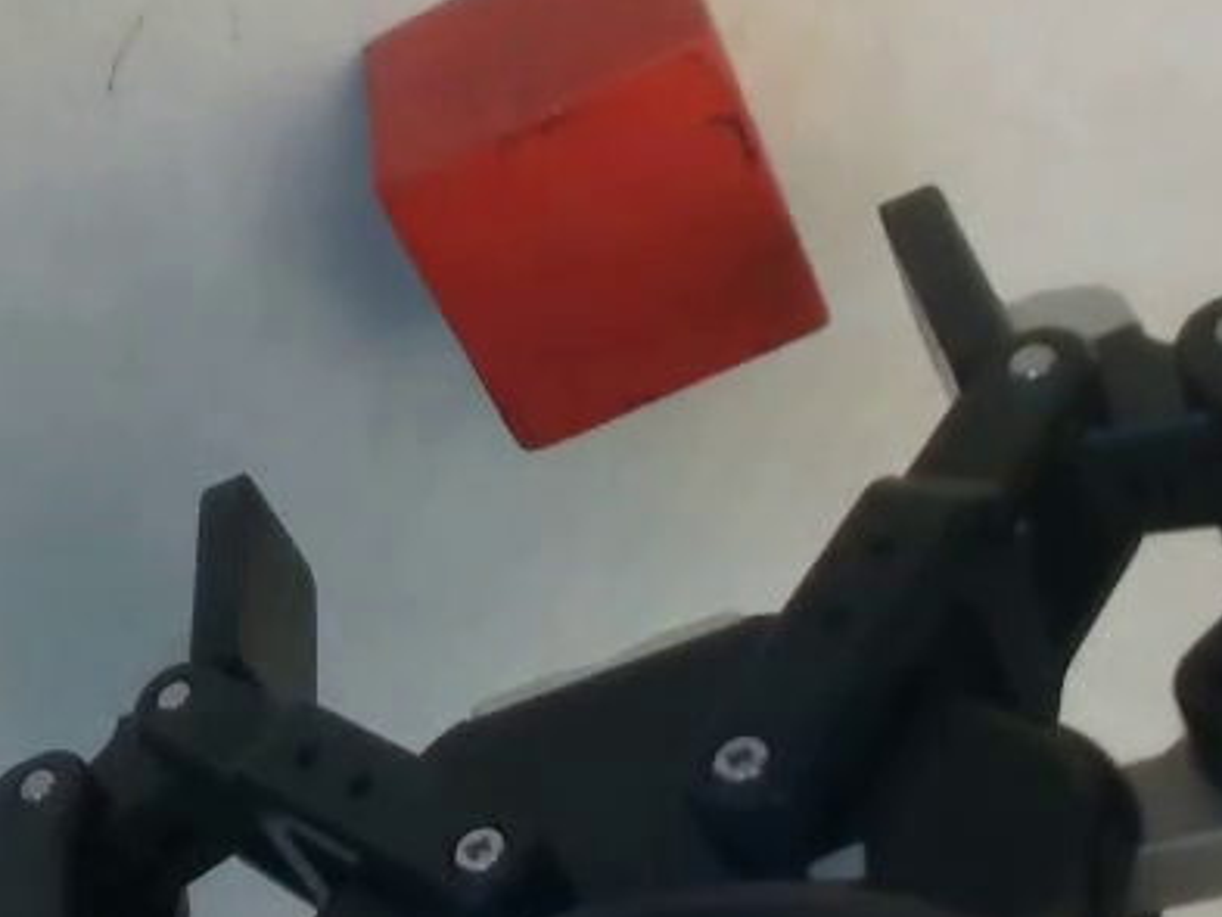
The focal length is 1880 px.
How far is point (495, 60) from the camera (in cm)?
26.5
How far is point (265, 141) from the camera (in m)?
0.302
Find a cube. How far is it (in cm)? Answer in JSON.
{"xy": [595, 166], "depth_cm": 24.9}
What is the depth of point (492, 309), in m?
0.263
